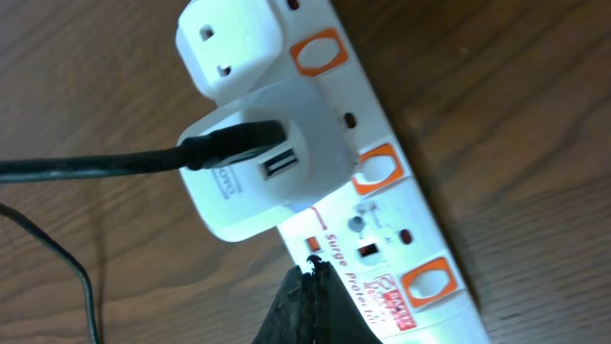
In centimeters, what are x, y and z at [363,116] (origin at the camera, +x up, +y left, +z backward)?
(2.3, -2.4, -14.2)

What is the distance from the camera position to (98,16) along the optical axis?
0.649ft

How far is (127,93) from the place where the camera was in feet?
0.66

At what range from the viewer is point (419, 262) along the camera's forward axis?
0.14 meters

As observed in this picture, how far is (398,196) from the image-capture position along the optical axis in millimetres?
144

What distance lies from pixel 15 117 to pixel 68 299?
0.451ft

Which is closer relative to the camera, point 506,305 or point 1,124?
point 506,305

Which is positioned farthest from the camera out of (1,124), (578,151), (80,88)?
(1,124)

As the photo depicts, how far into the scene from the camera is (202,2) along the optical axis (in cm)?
14.7

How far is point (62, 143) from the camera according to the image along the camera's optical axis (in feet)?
0.73

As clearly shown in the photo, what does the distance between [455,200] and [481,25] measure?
0.253 feet

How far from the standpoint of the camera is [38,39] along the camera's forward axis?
0.21 m

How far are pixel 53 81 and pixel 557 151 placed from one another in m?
0.28

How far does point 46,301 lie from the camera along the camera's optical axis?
255mm

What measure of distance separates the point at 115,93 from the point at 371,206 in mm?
168

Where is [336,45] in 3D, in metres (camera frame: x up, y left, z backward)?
(0.053, -0.013, -0.142)

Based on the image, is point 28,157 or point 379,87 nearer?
point 379,87

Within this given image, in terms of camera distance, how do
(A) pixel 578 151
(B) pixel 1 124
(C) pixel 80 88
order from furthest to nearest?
1. (B) pixel 1 124
2. (C) pixel 80 88
3. (A) pixel 578 151

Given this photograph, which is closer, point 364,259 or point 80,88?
point 364,259

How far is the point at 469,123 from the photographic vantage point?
15.1 centimetres

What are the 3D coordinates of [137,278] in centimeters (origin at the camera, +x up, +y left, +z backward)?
(-7.2, 11.3, -22.4)

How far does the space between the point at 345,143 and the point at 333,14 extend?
62 millimetres
